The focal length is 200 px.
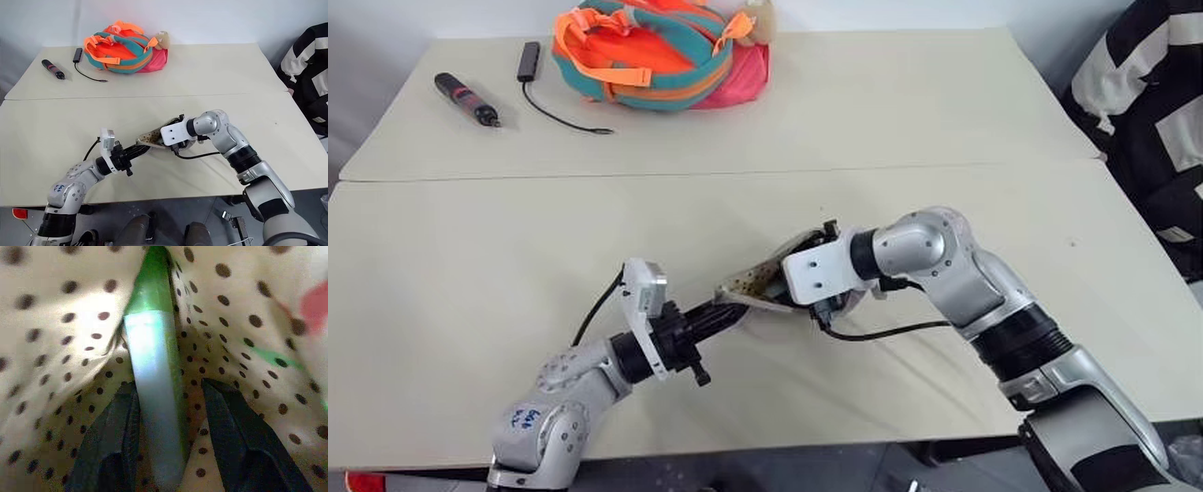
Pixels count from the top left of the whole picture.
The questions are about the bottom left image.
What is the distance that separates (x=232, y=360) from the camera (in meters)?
0.092

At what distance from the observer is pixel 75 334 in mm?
71

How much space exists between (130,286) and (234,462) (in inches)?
2.74

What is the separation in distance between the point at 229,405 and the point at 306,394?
0.086 ft

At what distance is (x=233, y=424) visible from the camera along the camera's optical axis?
66mm

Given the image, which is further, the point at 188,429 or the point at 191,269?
the point at 188,429

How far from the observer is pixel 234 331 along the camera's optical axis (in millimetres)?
75

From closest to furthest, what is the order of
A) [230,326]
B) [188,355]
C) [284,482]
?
[284,482] → [230,326] → [188,355]

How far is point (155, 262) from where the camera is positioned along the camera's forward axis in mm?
76

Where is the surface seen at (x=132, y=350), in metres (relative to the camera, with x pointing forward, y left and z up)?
(0.081, 0.011, 0.007)

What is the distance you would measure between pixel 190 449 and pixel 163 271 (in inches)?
3.19

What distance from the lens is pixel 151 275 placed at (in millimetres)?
75

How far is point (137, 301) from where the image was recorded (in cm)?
7.8

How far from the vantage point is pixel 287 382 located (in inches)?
2.92

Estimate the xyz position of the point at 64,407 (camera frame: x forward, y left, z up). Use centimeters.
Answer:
(9.0, 4.3, -1.7)

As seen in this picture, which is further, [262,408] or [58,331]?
[262,408]
